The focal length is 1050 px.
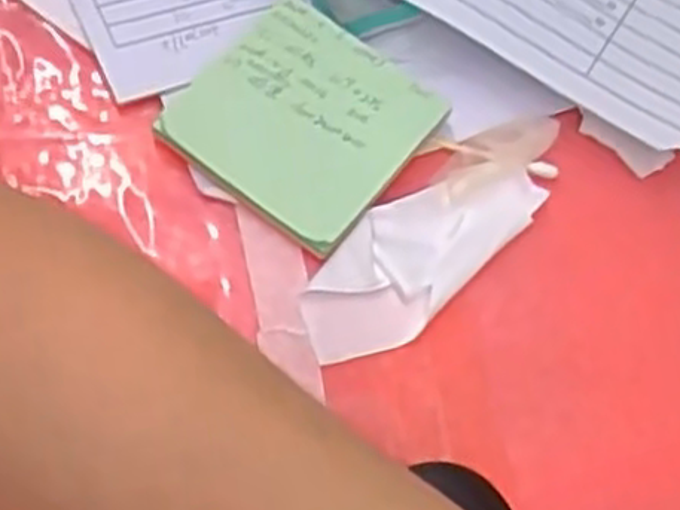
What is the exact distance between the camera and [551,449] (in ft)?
1.112

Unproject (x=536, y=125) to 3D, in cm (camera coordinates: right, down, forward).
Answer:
(7.4, -4.8, 39.5)

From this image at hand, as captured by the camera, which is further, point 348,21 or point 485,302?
point 348,21

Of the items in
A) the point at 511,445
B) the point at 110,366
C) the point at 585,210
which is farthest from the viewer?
the point at 585,210

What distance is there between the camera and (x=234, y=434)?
24.4cm

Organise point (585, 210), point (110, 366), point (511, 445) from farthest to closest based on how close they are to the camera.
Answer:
point (585, 210), point (511, 445), point (110, 366)

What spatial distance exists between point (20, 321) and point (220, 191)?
0.125m

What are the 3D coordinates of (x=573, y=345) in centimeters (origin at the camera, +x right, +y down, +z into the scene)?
(8.0, 3.1, 35.4)

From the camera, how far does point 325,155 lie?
1.220 feet

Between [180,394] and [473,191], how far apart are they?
16.6cm

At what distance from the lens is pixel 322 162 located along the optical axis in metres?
0.369

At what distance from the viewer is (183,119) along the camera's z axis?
1.230ft

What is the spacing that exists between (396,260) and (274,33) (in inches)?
3.89

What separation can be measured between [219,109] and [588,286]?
0.144 metres

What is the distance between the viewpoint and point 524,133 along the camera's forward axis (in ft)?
1.288

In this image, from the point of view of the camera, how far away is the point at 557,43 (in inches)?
15.39

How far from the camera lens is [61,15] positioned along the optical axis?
400 mm

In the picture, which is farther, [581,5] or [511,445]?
[581,5]

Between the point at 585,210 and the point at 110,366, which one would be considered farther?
the point at 585,210

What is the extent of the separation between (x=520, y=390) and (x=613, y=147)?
11.1 centimetres

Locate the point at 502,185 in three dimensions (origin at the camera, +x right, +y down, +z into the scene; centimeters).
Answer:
(5.9, -2.5, 38.3)

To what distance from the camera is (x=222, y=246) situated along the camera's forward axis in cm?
36.4

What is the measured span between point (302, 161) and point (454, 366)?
0.089 meters
